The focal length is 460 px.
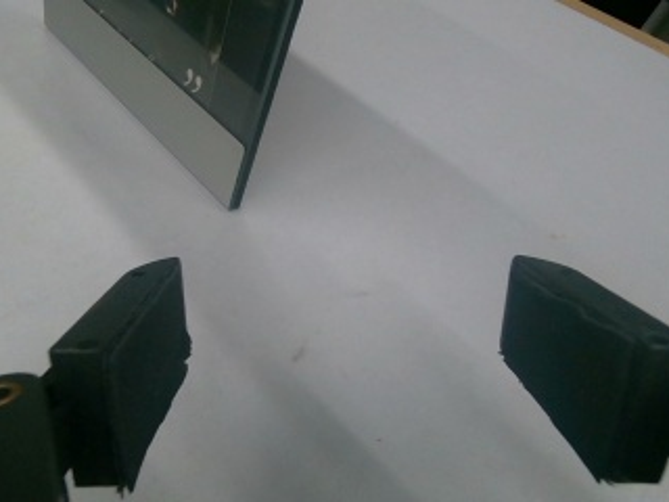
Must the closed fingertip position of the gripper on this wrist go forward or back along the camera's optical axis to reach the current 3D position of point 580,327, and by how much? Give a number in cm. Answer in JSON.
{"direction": "back", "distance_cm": 3.5}

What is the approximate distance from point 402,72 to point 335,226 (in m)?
0.131

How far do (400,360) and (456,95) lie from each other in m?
0.172

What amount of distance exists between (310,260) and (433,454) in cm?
7.6

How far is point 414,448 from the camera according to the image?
13.6 centimetres

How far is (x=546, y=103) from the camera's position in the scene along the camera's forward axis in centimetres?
27.5

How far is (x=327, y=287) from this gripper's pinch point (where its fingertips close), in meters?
0.052

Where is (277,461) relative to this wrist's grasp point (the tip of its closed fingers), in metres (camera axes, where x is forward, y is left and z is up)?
(0.012, 0.017, -0.052)

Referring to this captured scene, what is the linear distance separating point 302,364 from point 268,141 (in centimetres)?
10.8

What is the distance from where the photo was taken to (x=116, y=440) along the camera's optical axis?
0.208 feet

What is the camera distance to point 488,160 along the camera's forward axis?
231mm

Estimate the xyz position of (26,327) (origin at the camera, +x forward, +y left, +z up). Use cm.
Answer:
(13.1, 9.3, -2.3)

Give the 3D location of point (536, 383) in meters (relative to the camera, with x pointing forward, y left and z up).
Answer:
(0.090, -0.039, -0.025)

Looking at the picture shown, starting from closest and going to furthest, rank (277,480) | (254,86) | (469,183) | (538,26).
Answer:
(277,480), (254,86), (469,183), (538,26)

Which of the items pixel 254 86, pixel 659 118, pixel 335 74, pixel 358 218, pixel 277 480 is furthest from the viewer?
pixel 659 118

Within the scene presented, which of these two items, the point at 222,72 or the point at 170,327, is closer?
the point at 170,327

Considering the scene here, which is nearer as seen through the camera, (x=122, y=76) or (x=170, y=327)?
(x=170, y=327)

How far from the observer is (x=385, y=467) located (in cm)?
13.1

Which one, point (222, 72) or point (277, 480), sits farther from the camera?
point (222, 72)

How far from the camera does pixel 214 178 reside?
0.572ft

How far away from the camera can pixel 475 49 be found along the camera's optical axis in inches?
11.81

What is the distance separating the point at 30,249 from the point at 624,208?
0.843ft

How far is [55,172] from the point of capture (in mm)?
169

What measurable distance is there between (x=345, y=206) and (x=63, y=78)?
145 mm

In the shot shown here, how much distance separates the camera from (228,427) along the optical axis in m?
0.127

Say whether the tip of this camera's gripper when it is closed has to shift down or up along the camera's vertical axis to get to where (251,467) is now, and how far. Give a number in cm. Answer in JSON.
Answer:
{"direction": "down", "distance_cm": 5.3}

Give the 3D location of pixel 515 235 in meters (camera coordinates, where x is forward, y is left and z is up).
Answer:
(0.201, -0.078, 0.007)
